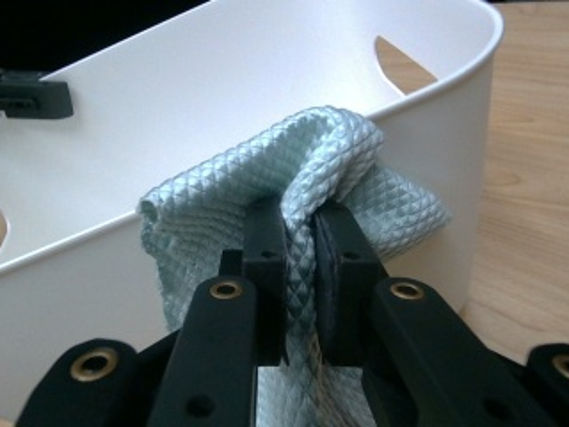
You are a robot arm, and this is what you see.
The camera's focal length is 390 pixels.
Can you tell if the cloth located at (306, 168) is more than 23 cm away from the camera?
no
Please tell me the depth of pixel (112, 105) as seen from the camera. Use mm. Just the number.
262
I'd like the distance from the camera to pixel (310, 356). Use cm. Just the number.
8.9
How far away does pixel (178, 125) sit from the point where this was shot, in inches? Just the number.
10.9
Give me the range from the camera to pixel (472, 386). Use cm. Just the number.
5.1
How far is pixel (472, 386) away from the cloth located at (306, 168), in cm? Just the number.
6.1
